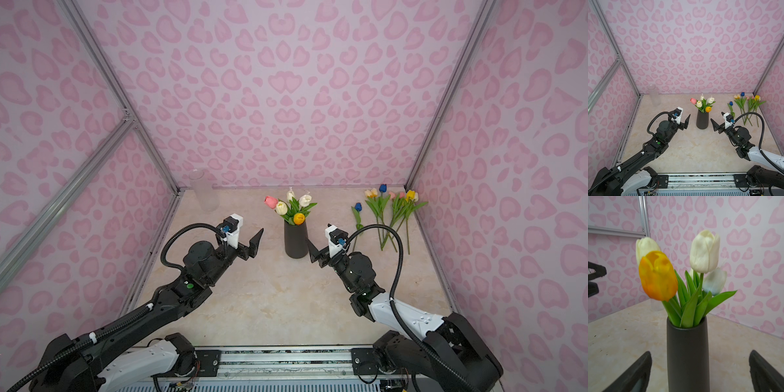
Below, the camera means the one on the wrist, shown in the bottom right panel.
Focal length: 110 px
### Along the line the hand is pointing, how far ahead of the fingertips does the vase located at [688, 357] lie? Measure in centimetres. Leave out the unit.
5.4

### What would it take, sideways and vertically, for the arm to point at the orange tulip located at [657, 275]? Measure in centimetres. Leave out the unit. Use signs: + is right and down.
[-3.4, -6.0]

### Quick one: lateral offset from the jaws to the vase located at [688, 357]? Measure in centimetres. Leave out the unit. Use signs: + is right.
-1.7

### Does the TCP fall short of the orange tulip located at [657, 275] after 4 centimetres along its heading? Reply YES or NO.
NO

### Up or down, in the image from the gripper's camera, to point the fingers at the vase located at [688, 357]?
down

